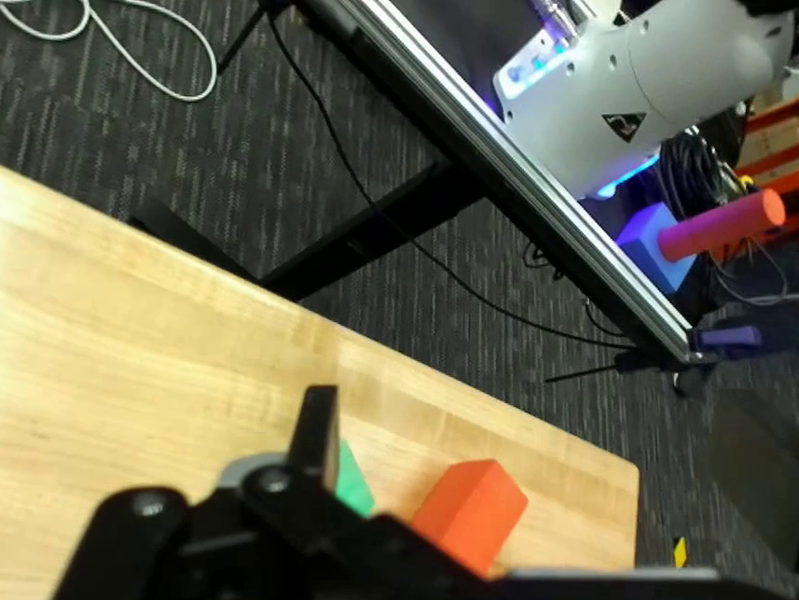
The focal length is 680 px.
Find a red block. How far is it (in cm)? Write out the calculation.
Pixel: (473, 507)
Edges: (435, 485), (510, 532)
Apparent size = sqrt((510 - 435)**2 + (532 - 485)**2) = 89 px
Real size ~ 5.0 cm
Depth = focal length * real size / apparent size = 680 * 5.0 / 89 = 38.2 cm
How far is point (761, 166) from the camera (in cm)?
209.8
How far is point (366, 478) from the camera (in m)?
0.389
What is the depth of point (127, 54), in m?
1.426
